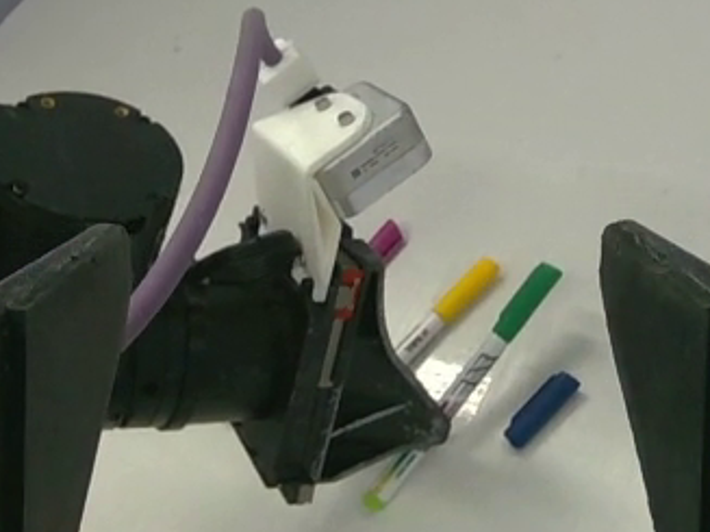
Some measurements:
Q: Scanning the photo from top to bottom, which of the green-capped pen at (541, 279) or the blue pen cap at (556, 389) would you reach last? Format: JSON
A: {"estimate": "the blue pen cap"}
Q: To approach the green-capped pen at (541, 279) from its side facing away from the gripper, should you come in from the right or left, in the camera's view? Format: JSON
A: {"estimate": "right"}
Q: If the wrist camera were remounted upside down, on which side of the gripper would the blue pen cap at (556, 389) show up in its photos, right or left? Format: JSON
A: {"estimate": "left"}
Q: The blue pen cap at (556, 389) would end up on which side, left or right, if the picture were turned through 180°? Format: JSON
A: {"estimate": "left"}
